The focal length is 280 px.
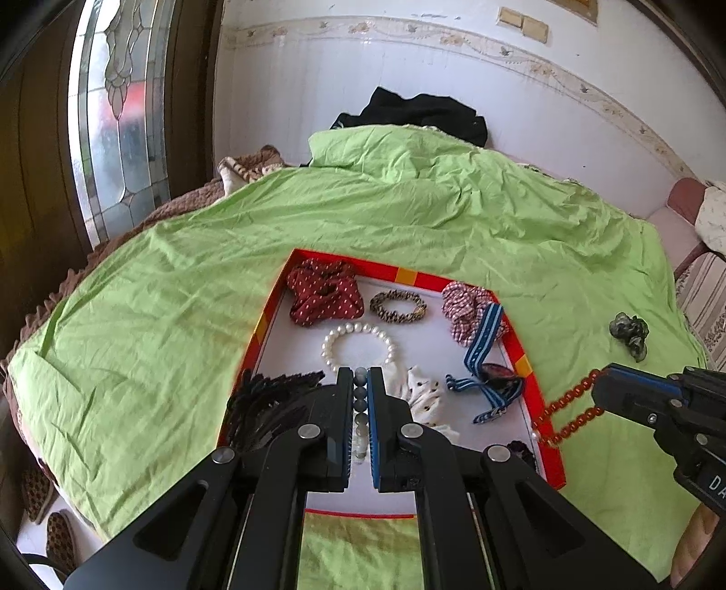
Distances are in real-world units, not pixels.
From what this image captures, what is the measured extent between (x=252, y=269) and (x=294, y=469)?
0.284 m

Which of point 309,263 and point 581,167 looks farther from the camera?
point 581,167

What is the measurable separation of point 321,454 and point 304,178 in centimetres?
54.8

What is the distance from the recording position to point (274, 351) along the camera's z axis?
0.236 meters

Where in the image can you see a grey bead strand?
(360, 404)

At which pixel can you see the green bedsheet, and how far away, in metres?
(454, 218), 0.548 metres

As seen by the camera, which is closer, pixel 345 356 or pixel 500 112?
pixel 345 356

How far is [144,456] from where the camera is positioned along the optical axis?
0.441ft

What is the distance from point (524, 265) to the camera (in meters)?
0.467

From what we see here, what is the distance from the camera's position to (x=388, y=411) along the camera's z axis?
0.090 metres

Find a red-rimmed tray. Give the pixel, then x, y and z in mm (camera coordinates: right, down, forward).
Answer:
(511,326), at (176, 27, 294)

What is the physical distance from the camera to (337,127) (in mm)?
658

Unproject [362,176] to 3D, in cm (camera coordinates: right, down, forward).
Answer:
(0.3, -28.5, 58.4)

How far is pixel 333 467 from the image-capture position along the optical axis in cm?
6.8

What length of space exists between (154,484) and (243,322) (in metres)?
0.172

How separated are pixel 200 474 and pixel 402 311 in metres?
0.271

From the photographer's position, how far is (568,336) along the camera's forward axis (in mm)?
338

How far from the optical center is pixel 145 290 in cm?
25.0

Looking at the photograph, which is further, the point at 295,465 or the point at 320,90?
the point at 320,90

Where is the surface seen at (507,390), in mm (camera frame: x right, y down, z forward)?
(140, 83, 231)
